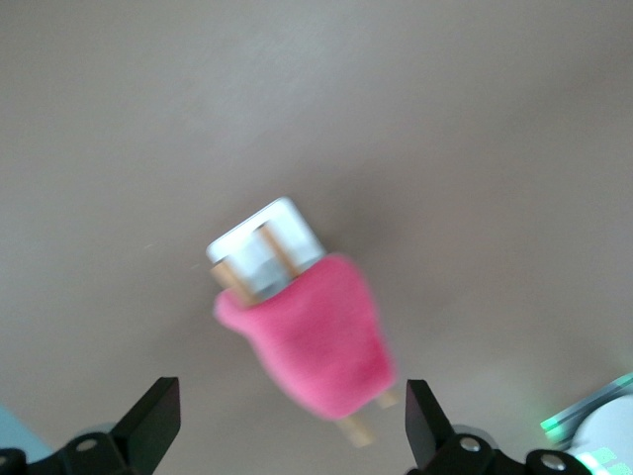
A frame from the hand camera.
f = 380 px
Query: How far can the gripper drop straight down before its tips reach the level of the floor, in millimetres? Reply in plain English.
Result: The tool tip's height over the floor is 289 millimeters.
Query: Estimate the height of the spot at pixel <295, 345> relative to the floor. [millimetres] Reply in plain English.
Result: Relative to the floor, the height of the spot at pixel <295, 345> is 126 millimeters.
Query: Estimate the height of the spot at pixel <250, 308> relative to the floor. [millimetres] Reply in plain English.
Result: Relative to the floor, the height of the spot at pixel <250, 308> is 121 millimeters.
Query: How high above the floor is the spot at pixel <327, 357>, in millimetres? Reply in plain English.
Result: Relative to the floor, the height of the spot at pixel <327, 357> is 121 millimeters.
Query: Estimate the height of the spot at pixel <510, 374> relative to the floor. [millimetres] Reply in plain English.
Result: Relative to the floor, the height of the spot at pixel <510, 374> is 0 millimeters.
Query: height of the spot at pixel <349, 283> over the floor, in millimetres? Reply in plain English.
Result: Measured up from the floor, the spot at pixel <349, 283> is at 90 millimeters.
